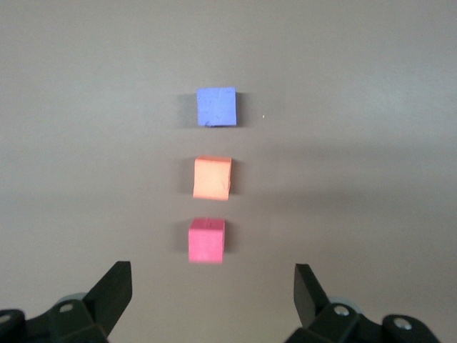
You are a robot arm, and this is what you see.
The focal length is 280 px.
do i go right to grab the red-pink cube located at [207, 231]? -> no
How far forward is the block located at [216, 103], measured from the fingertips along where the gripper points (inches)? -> It's 11.4 in.
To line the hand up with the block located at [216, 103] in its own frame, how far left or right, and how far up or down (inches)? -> Go 0.5 in left and 5.9 in up.
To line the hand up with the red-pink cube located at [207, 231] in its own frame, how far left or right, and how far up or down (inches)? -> Move 1.2 in left and 2.6 in down.
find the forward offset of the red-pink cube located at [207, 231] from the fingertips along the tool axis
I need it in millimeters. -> 313 mm more.
